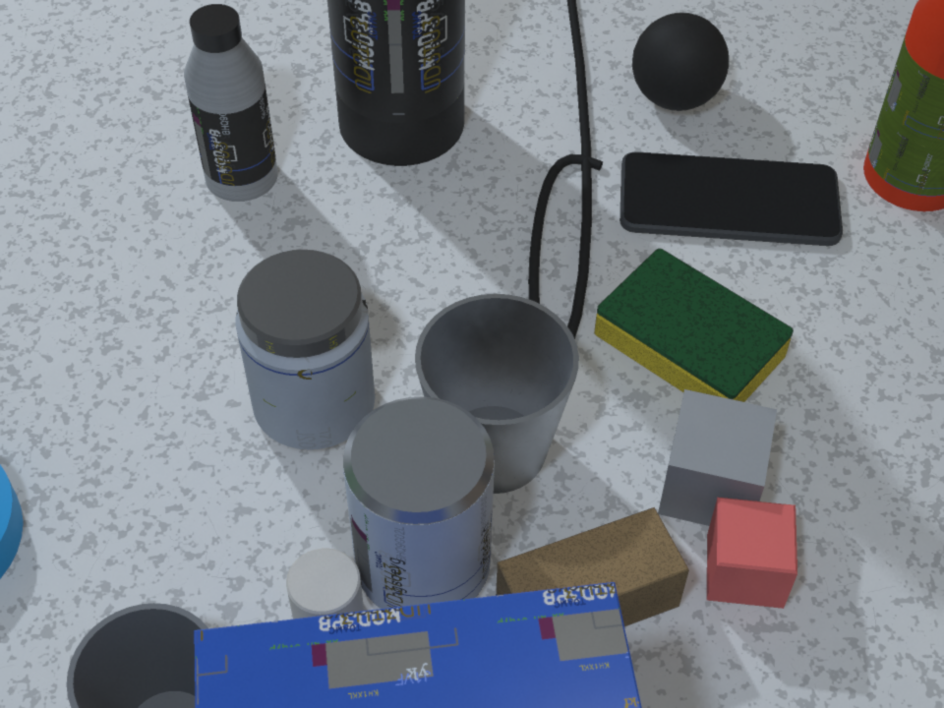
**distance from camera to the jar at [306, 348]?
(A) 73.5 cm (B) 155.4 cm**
(A)

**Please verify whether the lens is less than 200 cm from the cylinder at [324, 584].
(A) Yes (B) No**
(A)

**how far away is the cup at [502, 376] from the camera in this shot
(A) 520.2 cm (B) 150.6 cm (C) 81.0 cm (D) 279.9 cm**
(C)

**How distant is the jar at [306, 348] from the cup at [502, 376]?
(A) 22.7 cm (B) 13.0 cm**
(B)

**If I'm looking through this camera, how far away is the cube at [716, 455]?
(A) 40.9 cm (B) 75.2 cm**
(B)

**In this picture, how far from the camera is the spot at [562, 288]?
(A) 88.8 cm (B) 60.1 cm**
(A)

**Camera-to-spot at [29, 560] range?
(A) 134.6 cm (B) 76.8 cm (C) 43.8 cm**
(B)

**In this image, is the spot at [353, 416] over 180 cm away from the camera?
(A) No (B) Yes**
(A)

